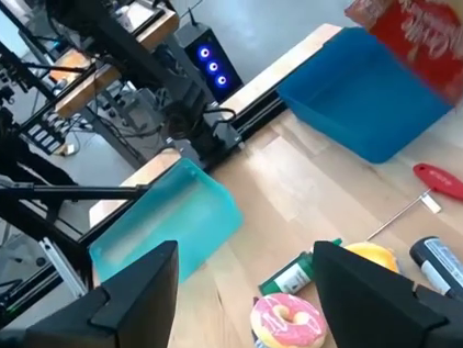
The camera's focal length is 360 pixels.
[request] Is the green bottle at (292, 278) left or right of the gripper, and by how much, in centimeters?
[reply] Roughly 8.2 cm to the right for the green bottle at (292, 278).
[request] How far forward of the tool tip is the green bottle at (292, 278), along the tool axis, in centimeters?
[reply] The green bottle at (292, 278): 28.2 cm.
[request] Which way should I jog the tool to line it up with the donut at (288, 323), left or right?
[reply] I'm going with right.
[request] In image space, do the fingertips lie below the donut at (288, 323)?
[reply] No.
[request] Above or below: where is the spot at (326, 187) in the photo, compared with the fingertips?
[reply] The spot at (326, 187) appears above the fingertips in the photo.
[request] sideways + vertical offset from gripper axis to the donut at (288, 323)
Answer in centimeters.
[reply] In the gripper's own frame, pointing the fingers straight at the donut at (288, 323) calls for a shift of 6.5 cm to the right and 20.5 cm down.
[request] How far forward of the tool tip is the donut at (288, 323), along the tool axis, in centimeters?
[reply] I'd say 21.2 cm.
